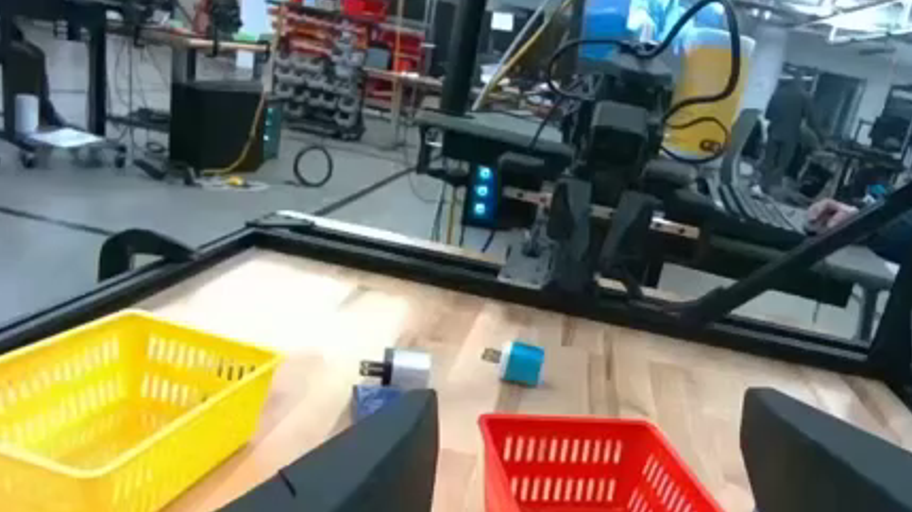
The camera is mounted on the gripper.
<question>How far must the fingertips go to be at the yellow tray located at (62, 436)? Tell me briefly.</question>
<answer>Distance from the fingertips to the yellow tray: 39.2 centimeters.</answer>
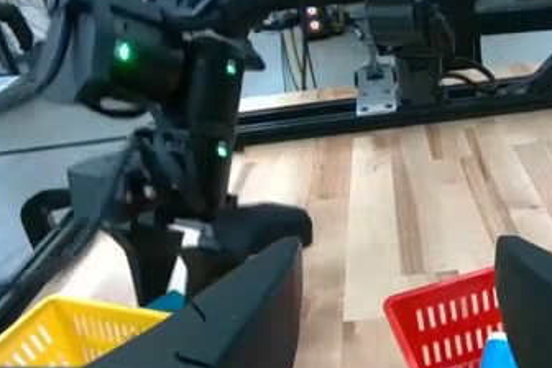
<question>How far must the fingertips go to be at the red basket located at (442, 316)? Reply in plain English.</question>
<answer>Distance from the fingertips to the red basket located at (442, 316): 21.5 centimeters.</answer>
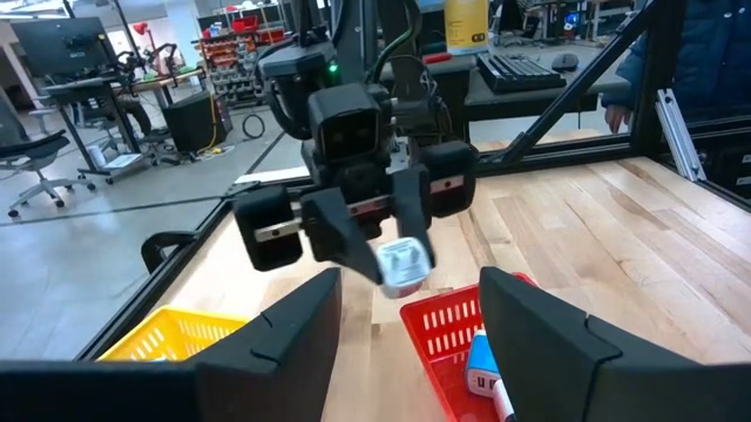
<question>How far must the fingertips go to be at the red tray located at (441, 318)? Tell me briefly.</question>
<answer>Distance from the fingertips to the red tray: 21.3 centimeters.</answer>
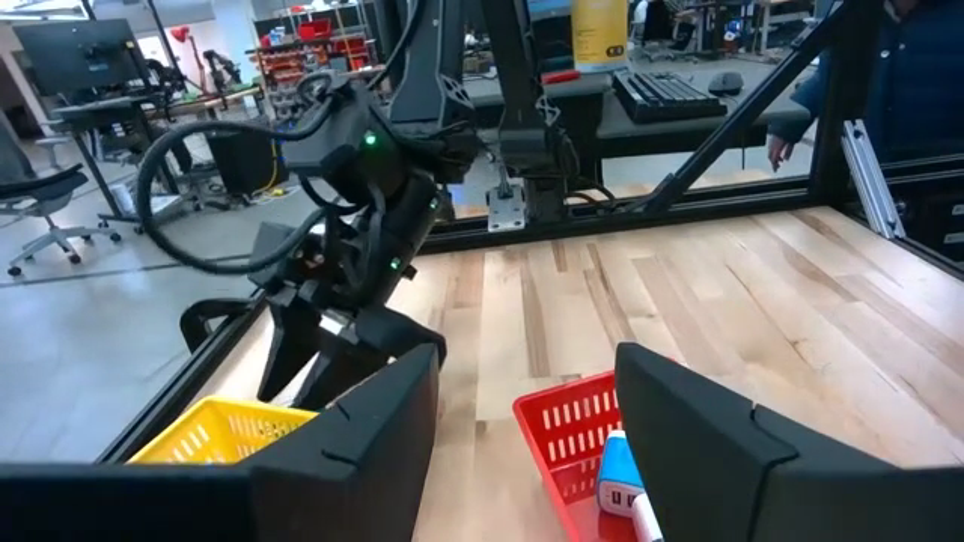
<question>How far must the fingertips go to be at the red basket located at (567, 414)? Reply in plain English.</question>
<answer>Distance from the fingertips to the red basket located at (567, 414): 21.4 centimeters.</answer>
